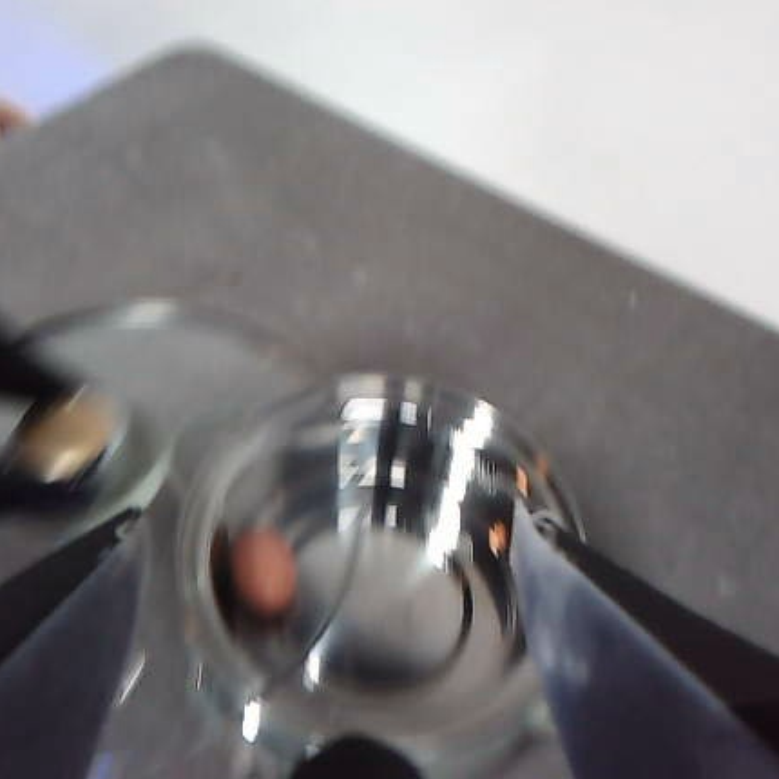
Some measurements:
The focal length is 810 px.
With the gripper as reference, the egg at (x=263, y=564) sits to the left.
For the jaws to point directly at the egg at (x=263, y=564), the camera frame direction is down.
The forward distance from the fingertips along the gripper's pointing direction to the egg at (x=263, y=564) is 0.305m.
